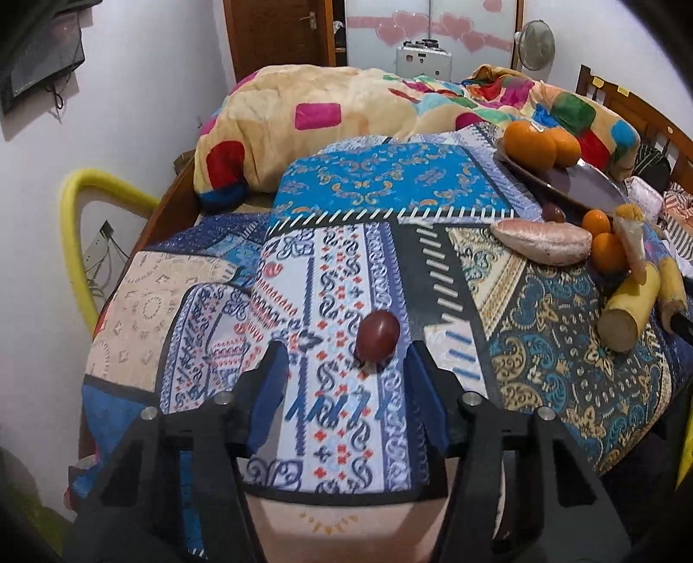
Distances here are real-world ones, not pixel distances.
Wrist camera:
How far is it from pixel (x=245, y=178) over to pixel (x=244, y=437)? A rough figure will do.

0.54 meters

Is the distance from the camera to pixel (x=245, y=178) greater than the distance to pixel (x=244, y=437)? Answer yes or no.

Yes

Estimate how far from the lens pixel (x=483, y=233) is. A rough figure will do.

0.18 meters

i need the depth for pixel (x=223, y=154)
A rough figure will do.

0.47 meters

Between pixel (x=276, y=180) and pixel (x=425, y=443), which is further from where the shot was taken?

Pixel (x=276, y=180)

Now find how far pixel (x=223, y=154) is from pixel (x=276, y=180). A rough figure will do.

0.14 meters

